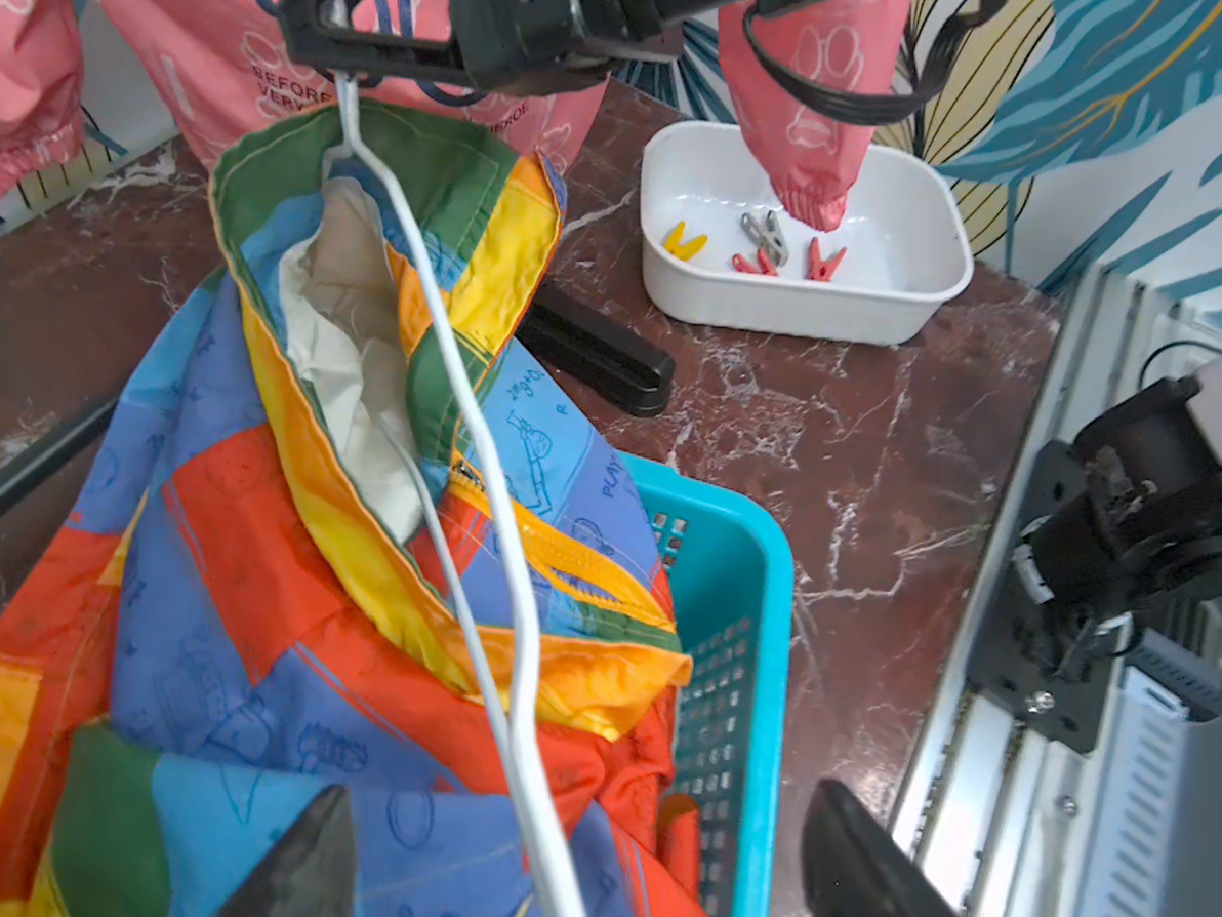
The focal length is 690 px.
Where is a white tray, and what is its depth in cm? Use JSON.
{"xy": [904, 270], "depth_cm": 57.2}
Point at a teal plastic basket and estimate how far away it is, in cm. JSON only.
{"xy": [727, 556], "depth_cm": 34.4}
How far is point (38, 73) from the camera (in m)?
0.358
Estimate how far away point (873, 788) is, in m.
0.374
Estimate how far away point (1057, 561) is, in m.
0.411
